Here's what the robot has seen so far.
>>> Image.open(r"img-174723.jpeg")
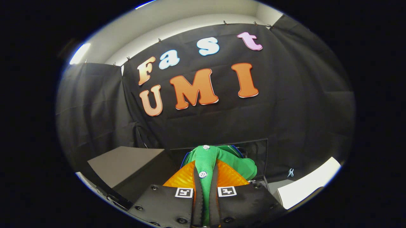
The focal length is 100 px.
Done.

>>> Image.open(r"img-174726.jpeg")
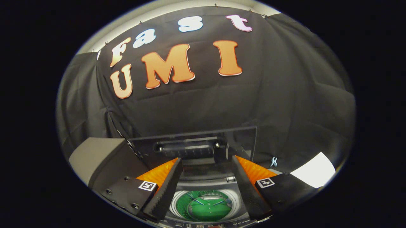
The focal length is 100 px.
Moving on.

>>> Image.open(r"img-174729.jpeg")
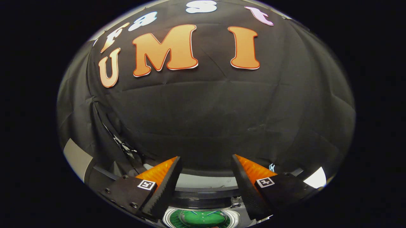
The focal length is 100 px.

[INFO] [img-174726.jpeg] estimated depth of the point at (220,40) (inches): 20.6
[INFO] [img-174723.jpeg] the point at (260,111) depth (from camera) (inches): 29.5
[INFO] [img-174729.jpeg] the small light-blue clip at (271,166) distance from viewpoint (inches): 33.3
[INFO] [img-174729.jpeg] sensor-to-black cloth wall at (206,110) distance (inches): 22.7
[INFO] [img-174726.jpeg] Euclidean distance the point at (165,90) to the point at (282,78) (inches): 36.9
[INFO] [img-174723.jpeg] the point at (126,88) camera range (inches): 37.7
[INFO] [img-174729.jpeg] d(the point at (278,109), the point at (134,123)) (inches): 42.0
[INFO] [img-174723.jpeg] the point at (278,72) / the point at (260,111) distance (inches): 17.9
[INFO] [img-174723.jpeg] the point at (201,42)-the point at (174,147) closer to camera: point at (201,42)
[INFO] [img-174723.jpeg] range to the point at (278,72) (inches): 25.4
